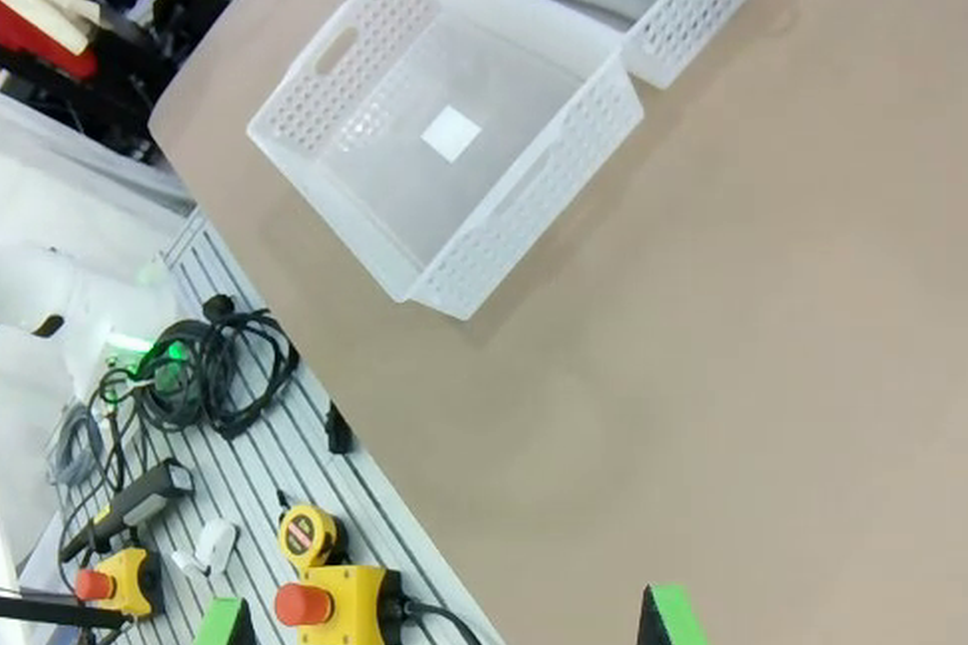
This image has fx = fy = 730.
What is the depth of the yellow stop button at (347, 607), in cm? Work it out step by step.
Real size ~ 11.0 cm
Opposite edges: (275, 607), (401, 607)
Apparent size = 401 - 275 = 126 px
Depth = focal length * real size / apparent size = 730 * 11.0 / 126 = 63.7 cm
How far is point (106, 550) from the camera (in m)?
0.878
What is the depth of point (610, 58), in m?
0.392
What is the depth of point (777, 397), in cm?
36.7
